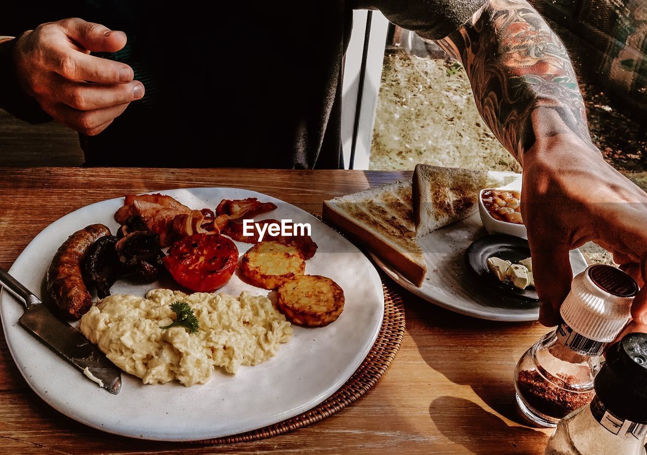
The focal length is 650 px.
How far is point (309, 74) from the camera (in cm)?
77.7
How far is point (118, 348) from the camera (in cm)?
44.0
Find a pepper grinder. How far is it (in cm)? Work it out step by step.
Pixel: (574, 346)
Edge pixels: (529, 419), (619, 269)
Apparent size = √((619 − 529)² + (419 − 269)²) = 175 px
Real size ≈ 11.2 cm
Depth = focal length × real size ÷ apparent size = 650 × 11.2 ÷ 175 = 41.6 cm
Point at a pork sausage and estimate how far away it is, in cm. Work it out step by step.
Pixel: (71, 271)
Edge pixels: (62, 313), (85, 227)
Apparent size = √((85 − 62)² + (313 − 227)²) = 89 px
Real size ≈ 6.7 cm
Depth = focal length × real size ÷ apparent size = 650 × 6.7 ÷ 89 = 48.9 cm
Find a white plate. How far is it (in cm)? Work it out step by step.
Pixel: (458, 279)
Edge pixels: (371, 254), (580, 271)
Apparent size = √((580 − 371)² + (271 − 254)²) = 210 px
Real size ≈ 18.0 cm
Depth = focal length × real size ÷ apparent size = 650 × 18.0 ÷ 210 = 55.7 cm
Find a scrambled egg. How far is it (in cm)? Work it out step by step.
Pixel: (180, 348)
Edge pixels: (85, 334), (290, 334)
Apparent size = 290 − 85 = 205 px
Real size ≈ 14.3 cm
Depth = focal length × real size ÷ apparent size = 650 × 14.3 ÷ 205 = 45.3 cm
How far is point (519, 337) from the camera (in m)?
0.523
